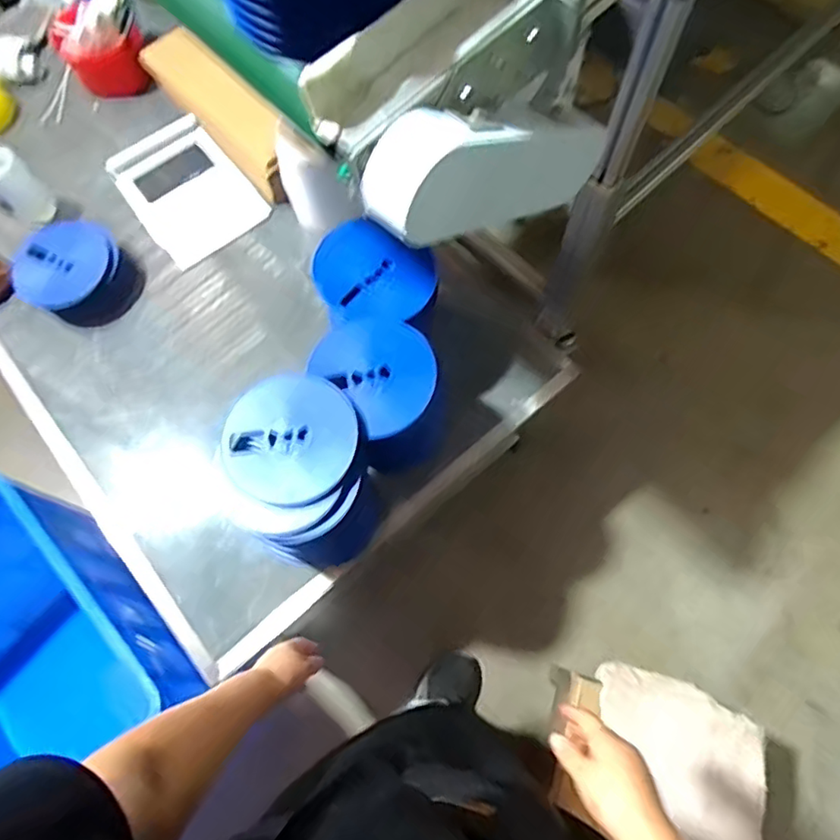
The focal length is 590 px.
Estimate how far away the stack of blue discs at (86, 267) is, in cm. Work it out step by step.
Endpoints: (10, 273), (145, 273)
Real span ≈ 24.8 cm
Span in the image = 145 − 10 = 135 px
Depth = focal length × real span / span in the image = 590 × 24.8 / 135 = 108.4 cm
